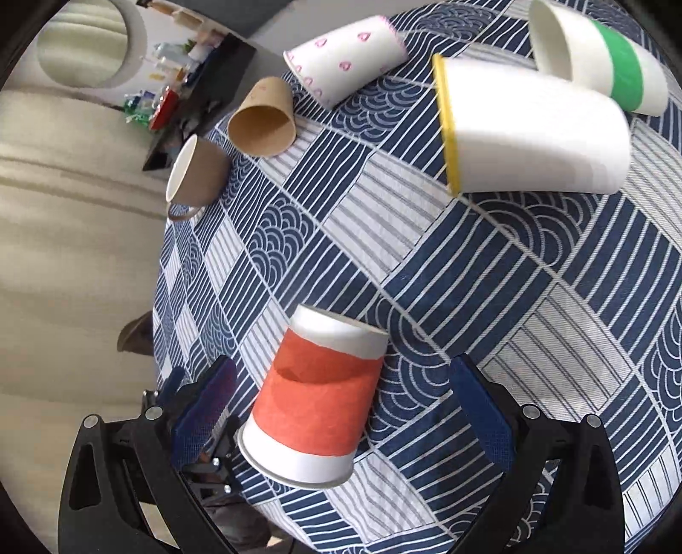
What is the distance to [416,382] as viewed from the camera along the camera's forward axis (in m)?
0.140

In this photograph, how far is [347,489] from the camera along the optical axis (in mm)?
153

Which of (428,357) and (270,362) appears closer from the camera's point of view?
(428,357)

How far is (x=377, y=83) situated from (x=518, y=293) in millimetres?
208

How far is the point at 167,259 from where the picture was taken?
17.70 inches

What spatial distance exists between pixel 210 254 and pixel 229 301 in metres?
0.089

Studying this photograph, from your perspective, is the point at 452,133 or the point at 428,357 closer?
the point at 452,133

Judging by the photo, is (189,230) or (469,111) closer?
(469,111)

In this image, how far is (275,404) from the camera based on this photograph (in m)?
0.116

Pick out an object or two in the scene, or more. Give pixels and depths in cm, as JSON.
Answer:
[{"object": "cup", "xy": [315, 396], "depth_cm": 11.3}]

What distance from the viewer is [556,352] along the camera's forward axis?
95 mm

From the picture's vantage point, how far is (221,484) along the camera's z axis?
168 millimetres

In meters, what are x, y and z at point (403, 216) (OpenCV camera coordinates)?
(0.040, -0.042, 0.158)

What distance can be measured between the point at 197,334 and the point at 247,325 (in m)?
0.129

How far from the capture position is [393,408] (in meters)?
0.146

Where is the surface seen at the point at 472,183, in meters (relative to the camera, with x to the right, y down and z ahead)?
(0.056, -0.042, 0.095)

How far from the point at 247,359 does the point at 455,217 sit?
215 mm

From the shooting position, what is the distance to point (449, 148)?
0.082 m
